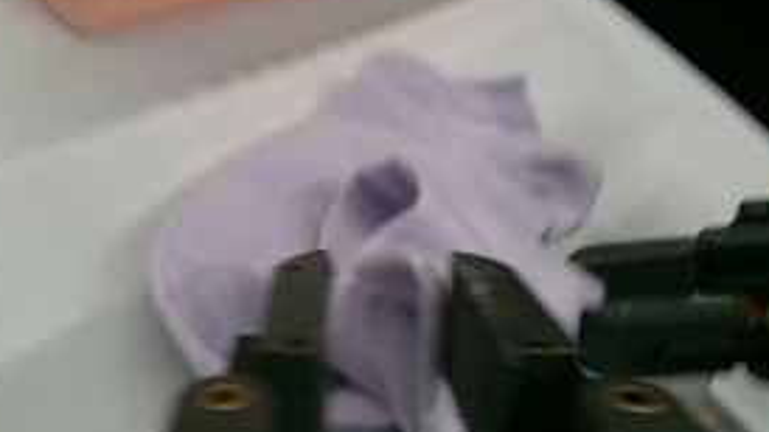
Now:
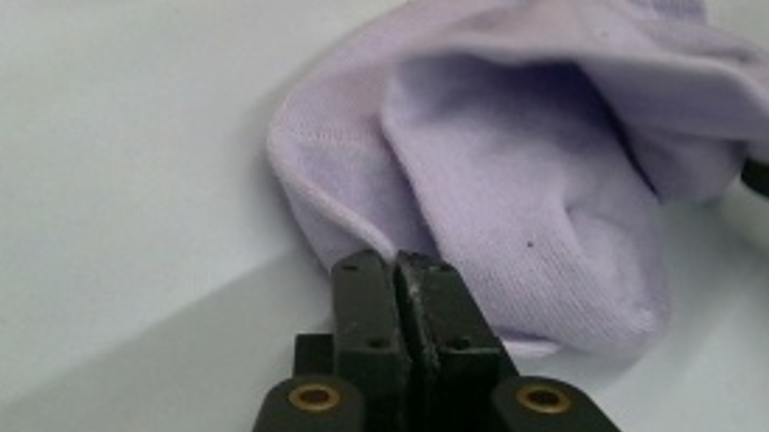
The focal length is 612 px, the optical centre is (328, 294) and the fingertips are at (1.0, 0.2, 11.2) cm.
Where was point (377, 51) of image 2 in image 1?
[254, 176]
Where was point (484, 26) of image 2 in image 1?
[357, 147]
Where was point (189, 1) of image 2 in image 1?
[78, 150]
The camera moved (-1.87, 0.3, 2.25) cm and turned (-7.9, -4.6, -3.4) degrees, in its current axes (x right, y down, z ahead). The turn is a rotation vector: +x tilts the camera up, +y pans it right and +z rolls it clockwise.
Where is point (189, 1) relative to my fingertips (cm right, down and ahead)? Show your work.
In image 1: (78, 150)
Lens distortion: small
Without the rotation = (78, 150) rotated by (7.9, 4.6, 3.4) degrees = (136, 49)
Disparity in x = 136 - 189 = -53 px
Pixels from centre = 136 - 328 = -192 px
Depth = (focal length * move right - pixels from centre * move ahead) / disparity = (612 * (-1.87) - (-192) * 2.25) / (-53) = (-1144.44 - (-432)) / (-53) = -712.44 / (-53) = 13.4 cm
Right of the camera = (x - centre x) * depth / focal length = (189 - 328) * 13.4 / 612 = -3.0 cm
Down from the camera = (y - centre y) * depth / focal length = (1 - 294) * 13.4 / 612 = -6.4 cm
From the fingertips = (right, down, depth) - fingertips = (-3.0, -6.4, 13.4) - (1.0, 0.2, 11.2) = (-4.0, -6.6, 2.2) cm
Would the fingertips close on that exact spot? no
